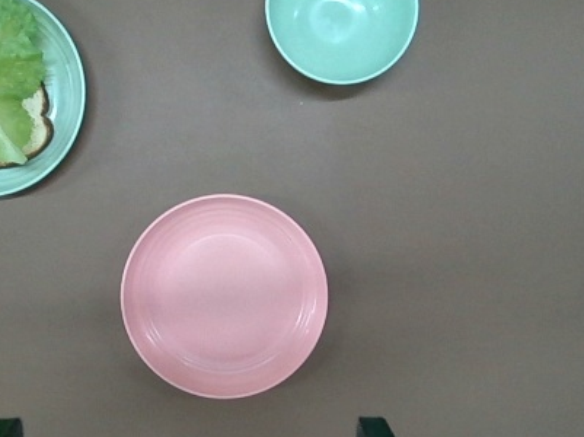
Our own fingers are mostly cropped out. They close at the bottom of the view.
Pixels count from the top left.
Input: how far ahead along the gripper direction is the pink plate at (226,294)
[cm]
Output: 39.3cm from the fingertips.
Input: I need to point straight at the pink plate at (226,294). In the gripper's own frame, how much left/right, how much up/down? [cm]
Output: Go 0.9cm right and 4.9cm down.
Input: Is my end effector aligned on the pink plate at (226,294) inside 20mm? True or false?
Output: False
